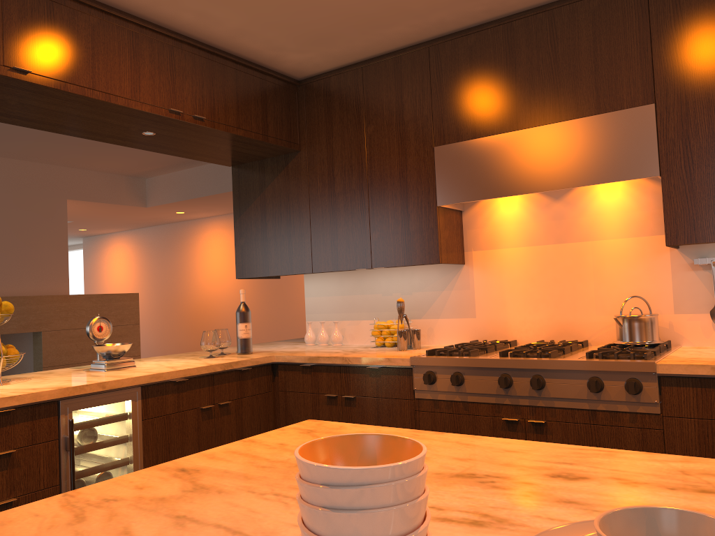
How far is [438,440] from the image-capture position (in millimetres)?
1293

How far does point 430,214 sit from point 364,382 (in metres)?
0.95

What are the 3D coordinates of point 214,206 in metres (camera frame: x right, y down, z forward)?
(-2.03, -0.88, 8.82)

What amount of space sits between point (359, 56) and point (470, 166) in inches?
38.3

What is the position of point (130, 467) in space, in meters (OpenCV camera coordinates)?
(-0.99, 0.87, 2.71)

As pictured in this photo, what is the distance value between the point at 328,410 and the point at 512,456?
2.20 metres

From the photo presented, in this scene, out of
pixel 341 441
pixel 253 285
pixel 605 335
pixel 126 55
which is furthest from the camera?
pixel 253 285

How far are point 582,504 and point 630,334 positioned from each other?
2.13m

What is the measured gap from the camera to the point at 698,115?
2587mm

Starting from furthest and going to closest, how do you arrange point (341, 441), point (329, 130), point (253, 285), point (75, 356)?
point (253, 285), point (75, 356), point (329, 130), point (341, 441)

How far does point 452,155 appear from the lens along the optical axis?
3235 millimetres

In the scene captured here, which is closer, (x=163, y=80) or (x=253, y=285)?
(x=163, y=80)

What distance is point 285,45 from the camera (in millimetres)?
3339

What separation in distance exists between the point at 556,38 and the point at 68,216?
26.4ft

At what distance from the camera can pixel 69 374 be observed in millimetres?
2945

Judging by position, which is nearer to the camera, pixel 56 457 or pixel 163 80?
pixel 56 457

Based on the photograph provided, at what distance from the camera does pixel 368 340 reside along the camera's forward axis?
3.90 meters

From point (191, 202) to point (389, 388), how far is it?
601 centimetres

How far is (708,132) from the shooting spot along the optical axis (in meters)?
2.57

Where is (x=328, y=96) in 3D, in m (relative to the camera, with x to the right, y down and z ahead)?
(-0.17, -1.03, 3.71)

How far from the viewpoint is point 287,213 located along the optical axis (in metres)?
3.89

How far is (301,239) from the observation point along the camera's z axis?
12.5ft

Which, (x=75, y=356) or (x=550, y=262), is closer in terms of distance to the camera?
(x=550, y=262)
